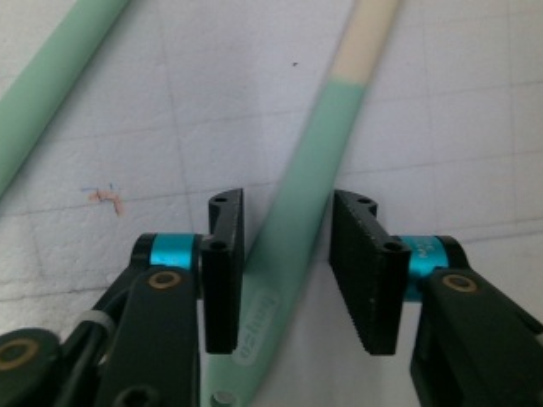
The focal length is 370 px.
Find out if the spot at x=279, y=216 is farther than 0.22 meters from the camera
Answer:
No.
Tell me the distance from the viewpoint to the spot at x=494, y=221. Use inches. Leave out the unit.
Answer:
4
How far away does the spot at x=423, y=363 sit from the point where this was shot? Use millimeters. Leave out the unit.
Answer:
69
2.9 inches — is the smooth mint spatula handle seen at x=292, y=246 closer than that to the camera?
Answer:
No.
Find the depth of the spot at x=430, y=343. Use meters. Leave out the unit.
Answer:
0.07
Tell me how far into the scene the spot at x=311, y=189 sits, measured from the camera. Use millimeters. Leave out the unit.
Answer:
107
